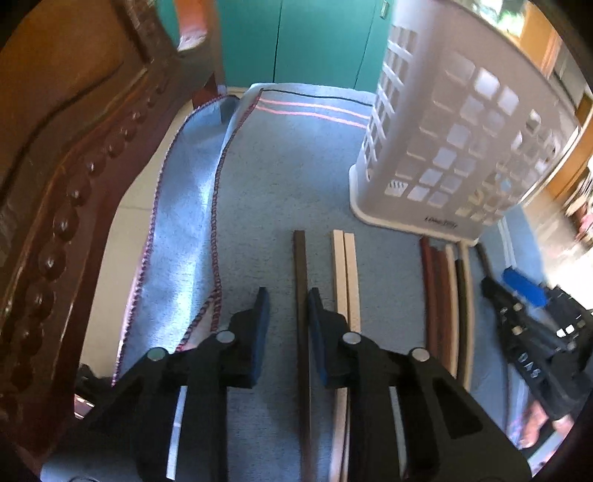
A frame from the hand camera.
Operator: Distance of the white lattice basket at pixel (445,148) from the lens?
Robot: about 9.0 cm
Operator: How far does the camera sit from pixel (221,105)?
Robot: about 18.9 cm
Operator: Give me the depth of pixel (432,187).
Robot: about 11.7 cm
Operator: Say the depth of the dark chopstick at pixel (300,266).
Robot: about 12.6 cm
